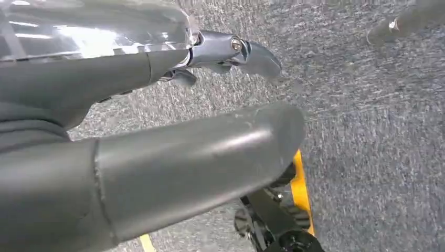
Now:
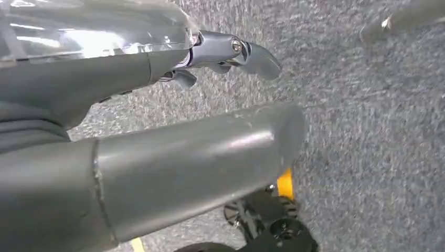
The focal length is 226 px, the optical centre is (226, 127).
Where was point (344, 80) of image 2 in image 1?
[354, 83]
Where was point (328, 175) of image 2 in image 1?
[345, 181]
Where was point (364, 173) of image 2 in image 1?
[382, 178]
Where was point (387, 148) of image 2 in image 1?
[405, 151]
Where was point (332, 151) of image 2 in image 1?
[347, 156]
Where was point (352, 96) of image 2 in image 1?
[364, 99]
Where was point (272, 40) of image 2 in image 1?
[278, 48]
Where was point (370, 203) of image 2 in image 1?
[392, 210]
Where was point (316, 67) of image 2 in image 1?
[324, 73]
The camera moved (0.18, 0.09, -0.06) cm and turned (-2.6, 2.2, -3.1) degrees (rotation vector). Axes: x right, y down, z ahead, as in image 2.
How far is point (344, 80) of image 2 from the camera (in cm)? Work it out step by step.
Same point in image 1: (354, 83)
Lens distortion: small
Corrected for the turn = (354, 83) rotated by (2.6, -2.2, 3.1) degrees = (346, 80)
Disparity in x = 346 - 344 = 2 px, too small to triangulate
Depth ~ 20.8 cm
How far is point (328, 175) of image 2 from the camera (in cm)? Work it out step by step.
Same point in image 1: (345, 181)
Lens distortion: small
Corrected for the turn = (345, 181) rotated by (2.6, -2.2, 3.1) degrees = (330, 175)
Disparity in x = 330 - 328 = 2 px, too small to triangulate
Depth ~ 23.6 cm
